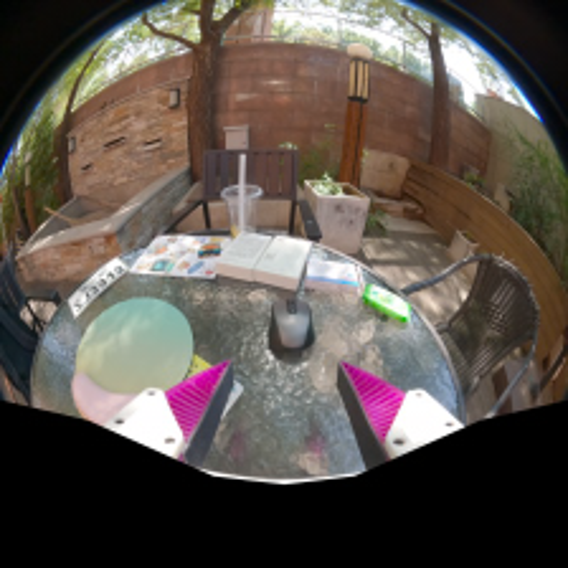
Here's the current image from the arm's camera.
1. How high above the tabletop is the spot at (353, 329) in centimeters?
0.0 centimeters.
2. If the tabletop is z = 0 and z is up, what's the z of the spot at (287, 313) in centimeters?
3.1 centimeters.
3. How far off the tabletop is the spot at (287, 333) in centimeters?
2.8 centimeters.
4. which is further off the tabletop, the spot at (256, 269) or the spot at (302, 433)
The spot at (256, 269).
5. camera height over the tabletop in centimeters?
25.7 centimeters.
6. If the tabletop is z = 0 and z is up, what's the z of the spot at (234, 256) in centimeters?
2.5 centimeters.
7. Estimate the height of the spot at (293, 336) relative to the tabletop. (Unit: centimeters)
2.7 centimeters.
